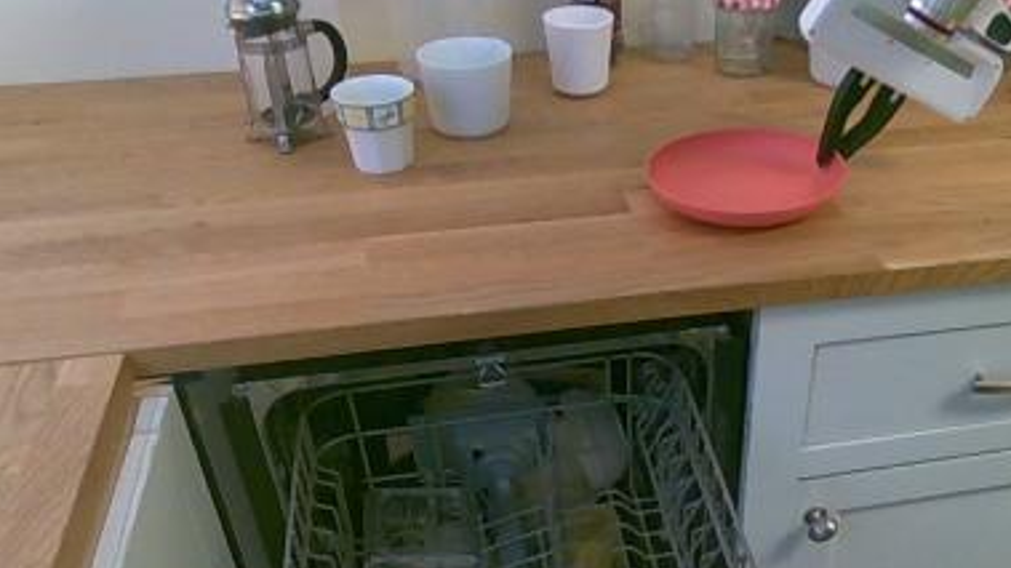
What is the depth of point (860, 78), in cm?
97.9
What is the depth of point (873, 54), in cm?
95.8
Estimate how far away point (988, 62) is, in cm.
97.2
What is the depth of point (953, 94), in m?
0.991
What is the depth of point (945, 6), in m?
0.913
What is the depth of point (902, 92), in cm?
99.4
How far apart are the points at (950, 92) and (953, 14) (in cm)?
8.7
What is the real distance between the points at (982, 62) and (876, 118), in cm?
10.7
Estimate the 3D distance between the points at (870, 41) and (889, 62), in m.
0.029
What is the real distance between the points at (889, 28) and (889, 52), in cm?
2.1
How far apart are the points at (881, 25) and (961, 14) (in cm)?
6.9
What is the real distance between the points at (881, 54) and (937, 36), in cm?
5.3
